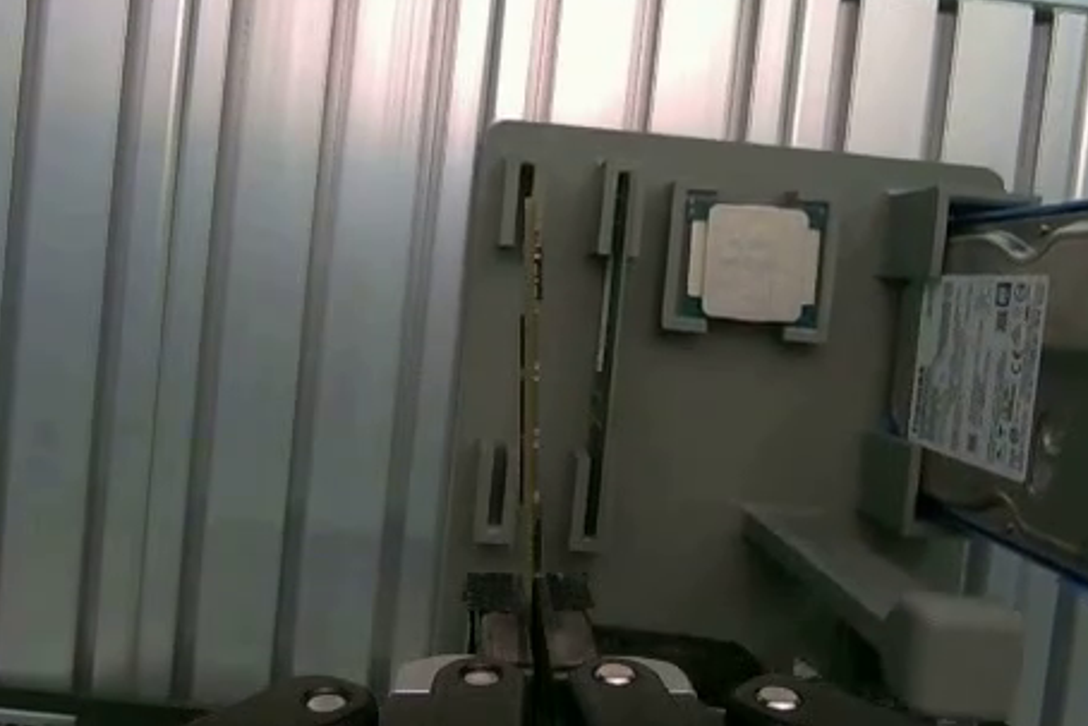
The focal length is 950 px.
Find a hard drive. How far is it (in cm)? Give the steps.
Pixel: (1074, 389)
Edges: (1072, 575), (1075, 206)
Span in pixels = sqrt((1075 - 1072)^2 + (575 - 206)^2) = 369 px
Actual span: about 10.4 cm
Distance = focal length * actual span / span in pixels = 950 * 10.4 / 369 = 26.8 cm
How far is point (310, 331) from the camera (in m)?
0.373
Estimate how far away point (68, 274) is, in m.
0.370
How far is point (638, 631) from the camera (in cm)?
34.7
